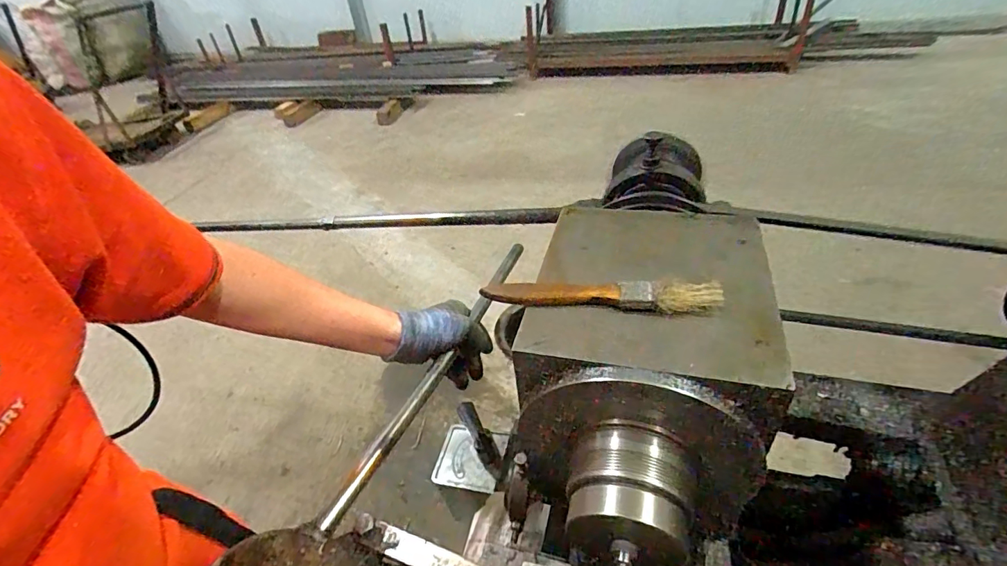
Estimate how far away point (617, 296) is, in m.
0.30
